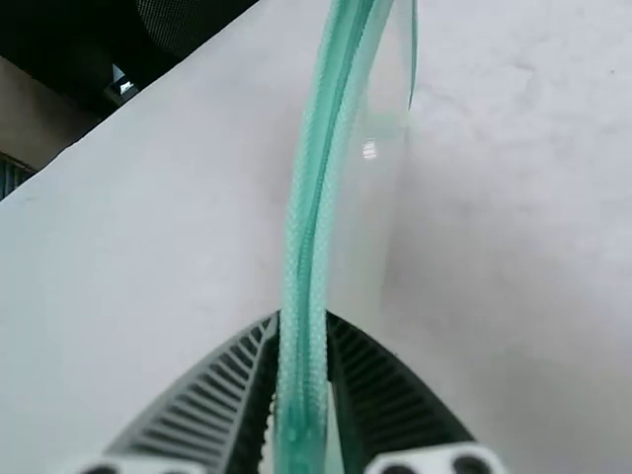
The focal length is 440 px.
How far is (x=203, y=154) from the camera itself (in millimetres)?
336

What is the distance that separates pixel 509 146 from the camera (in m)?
0.223

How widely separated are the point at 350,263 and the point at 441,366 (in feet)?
0.241

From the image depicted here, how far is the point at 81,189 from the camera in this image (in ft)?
1.317

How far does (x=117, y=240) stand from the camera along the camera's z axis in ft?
1.131

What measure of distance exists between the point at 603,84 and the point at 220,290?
232 mm

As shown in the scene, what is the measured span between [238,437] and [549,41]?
25.1 centimetres

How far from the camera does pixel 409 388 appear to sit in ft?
0.314

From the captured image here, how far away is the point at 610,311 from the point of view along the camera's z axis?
0.571ft

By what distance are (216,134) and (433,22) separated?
169mm

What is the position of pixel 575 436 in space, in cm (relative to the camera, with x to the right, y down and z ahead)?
(9.4, 7.3, 16.4)

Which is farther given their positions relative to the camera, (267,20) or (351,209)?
(267,20)

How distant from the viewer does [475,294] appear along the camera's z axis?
0.663ft

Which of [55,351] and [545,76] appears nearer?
[545,76]

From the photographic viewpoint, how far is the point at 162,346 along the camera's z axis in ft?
0.915

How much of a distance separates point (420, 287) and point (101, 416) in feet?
0.706

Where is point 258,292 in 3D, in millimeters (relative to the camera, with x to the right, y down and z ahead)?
(-35, 32, 259)

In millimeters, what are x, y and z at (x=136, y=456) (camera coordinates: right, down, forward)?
(-32, 38, 78)

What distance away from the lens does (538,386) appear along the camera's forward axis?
17.6 centimetres

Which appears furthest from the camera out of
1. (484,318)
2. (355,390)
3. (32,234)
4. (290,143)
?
(32,234)

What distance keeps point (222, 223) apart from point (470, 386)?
0.183 meters

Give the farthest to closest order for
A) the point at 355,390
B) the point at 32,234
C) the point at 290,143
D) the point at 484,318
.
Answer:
the point at 32,234
the point at 290,143
the point at 484,318
the point at 355,390

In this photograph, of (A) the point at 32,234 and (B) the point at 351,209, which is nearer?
(B) the point at 351,209
